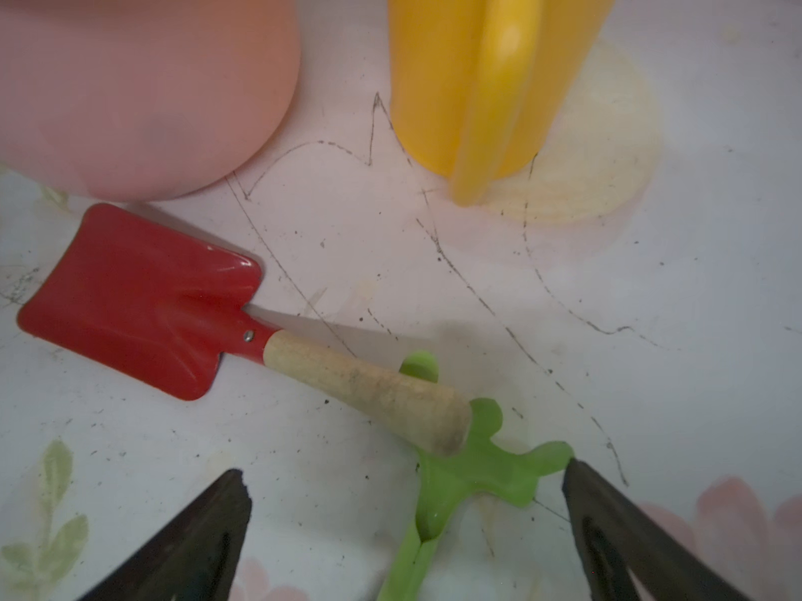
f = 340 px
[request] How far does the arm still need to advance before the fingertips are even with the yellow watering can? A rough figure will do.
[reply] About 5cm
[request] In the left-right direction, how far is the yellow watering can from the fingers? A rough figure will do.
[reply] Right 2cm
